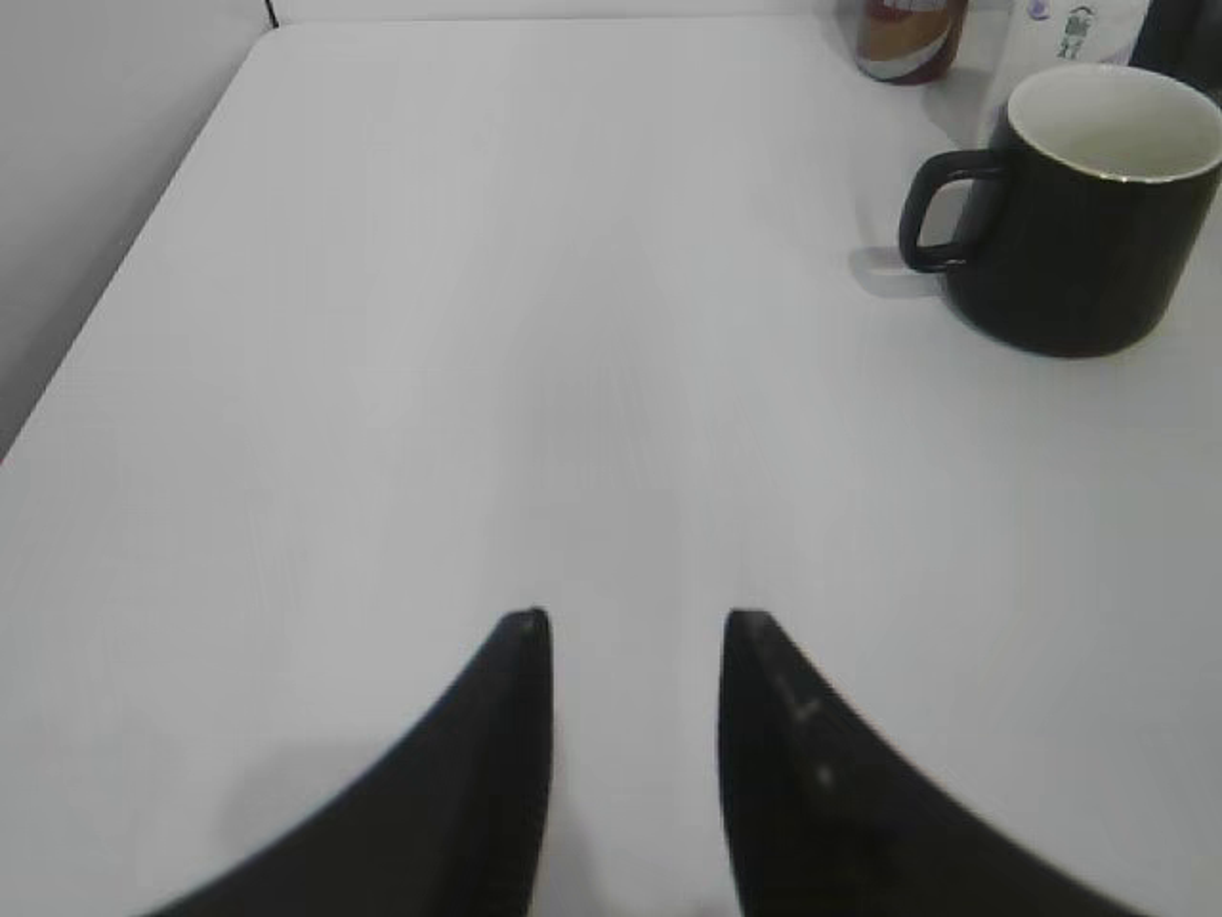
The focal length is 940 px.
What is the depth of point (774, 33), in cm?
58.7
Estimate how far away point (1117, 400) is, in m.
0.377
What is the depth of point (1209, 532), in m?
0.334
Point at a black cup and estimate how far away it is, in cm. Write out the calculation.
Pixel: (1079, 211)
Endpoints: (950, 151), (1189, 253)
Span in the image = sqrt((1189 - 950)^2 + (253 - 151)^2) = 260 px
True span ≈ 9.3 cm
Distance = focal length * true span / span in the image = 940 * 9.3 / 260 = 33.6 cm
